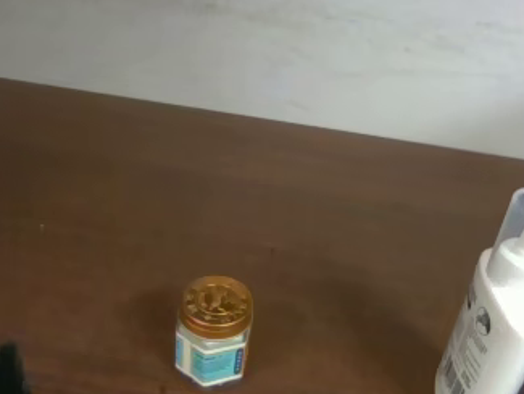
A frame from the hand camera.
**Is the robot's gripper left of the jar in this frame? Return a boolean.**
false

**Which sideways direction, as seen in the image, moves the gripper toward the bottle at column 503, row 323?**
right

